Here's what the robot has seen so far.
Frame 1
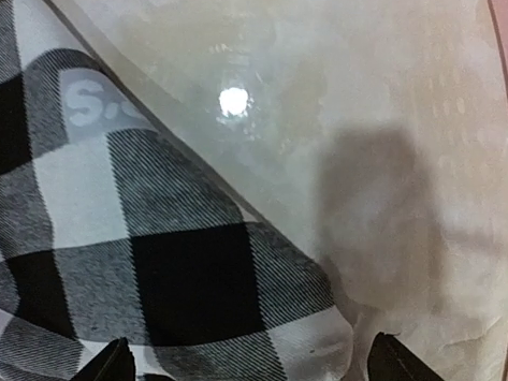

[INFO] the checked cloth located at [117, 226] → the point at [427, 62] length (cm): 12
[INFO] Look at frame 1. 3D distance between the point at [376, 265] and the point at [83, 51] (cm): 13
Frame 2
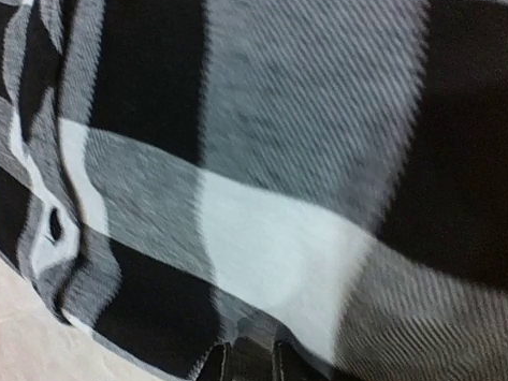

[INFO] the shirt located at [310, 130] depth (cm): 7
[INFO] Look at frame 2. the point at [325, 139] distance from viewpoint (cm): 7
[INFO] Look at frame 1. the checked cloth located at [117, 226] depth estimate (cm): 11
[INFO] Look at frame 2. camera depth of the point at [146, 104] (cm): 9
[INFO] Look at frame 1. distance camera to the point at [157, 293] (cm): 11
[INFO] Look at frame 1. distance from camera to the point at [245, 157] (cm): 12
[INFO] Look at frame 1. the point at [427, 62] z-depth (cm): 11
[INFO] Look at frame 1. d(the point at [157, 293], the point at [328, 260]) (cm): 6
